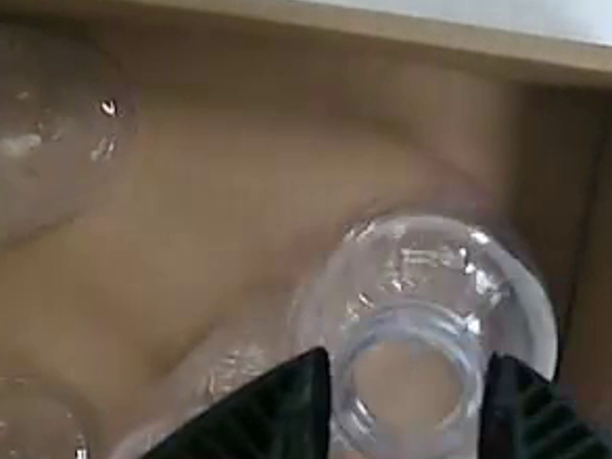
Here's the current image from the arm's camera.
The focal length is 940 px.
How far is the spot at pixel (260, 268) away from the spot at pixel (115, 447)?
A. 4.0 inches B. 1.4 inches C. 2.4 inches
C

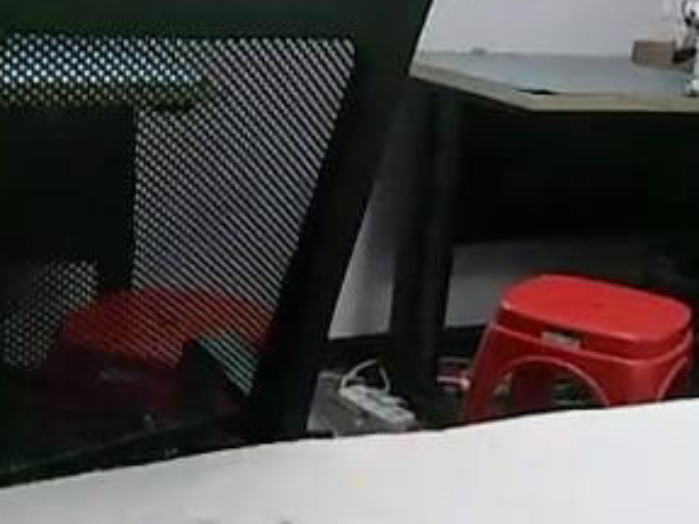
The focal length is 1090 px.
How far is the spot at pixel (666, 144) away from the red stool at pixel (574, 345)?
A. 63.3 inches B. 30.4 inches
B

